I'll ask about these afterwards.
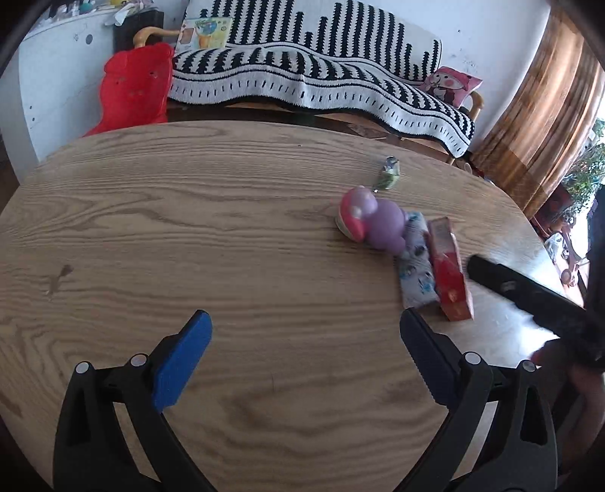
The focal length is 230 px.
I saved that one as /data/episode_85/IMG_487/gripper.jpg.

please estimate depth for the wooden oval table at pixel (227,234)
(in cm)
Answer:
19
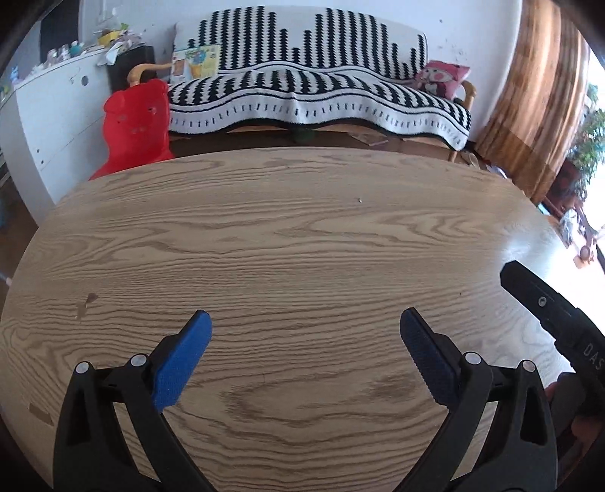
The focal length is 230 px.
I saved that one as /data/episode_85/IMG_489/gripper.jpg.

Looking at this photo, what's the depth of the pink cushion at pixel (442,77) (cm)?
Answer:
81
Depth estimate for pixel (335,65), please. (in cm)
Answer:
103
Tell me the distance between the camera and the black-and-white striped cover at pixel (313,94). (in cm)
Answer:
76
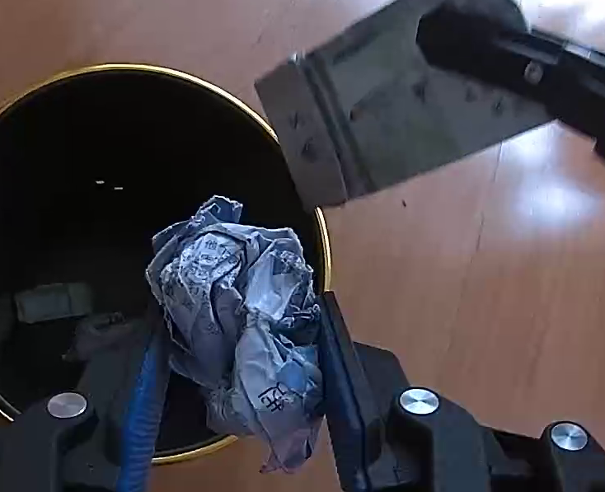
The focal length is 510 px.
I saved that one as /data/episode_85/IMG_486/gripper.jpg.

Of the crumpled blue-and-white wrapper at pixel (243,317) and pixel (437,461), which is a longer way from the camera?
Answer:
crumpled blue-and-white wrapper at pixel (243,317)
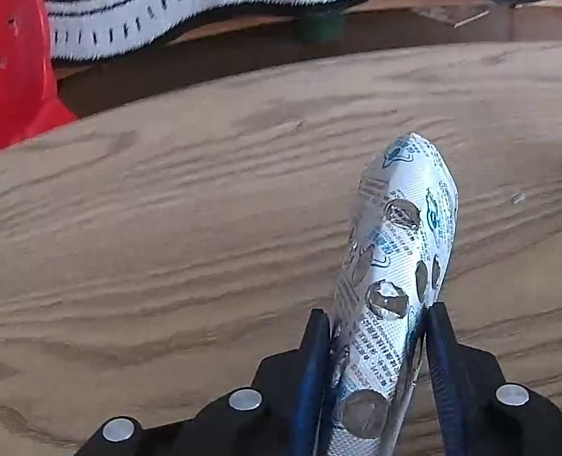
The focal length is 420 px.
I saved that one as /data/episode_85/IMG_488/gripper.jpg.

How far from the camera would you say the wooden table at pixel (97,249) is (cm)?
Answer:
20
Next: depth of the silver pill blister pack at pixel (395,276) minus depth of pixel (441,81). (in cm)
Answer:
-13
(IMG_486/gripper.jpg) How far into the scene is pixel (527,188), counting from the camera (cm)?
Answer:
88
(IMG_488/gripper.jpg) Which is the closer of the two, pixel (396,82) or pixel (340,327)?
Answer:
pixel (340,327)
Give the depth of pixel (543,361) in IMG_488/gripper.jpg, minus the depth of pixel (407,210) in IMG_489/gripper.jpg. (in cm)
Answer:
-17
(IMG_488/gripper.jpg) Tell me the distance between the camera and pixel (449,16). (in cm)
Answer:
130
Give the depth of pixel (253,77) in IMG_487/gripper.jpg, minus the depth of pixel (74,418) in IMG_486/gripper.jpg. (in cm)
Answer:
60
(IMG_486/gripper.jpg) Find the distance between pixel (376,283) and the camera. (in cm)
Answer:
68
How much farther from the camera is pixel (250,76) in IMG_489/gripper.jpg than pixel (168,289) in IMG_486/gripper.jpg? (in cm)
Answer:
66
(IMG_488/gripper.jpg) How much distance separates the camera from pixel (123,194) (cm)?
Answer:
22
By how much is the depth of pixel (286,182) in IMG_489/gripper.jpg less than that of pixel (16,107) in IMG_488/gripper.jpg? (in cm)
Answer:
37
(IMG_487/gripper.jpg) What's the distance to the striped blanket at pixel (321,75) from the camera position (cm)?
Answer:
70
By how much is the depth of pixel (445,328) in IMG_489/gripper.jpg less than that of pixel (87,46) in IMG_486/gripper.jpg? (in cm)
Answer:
37
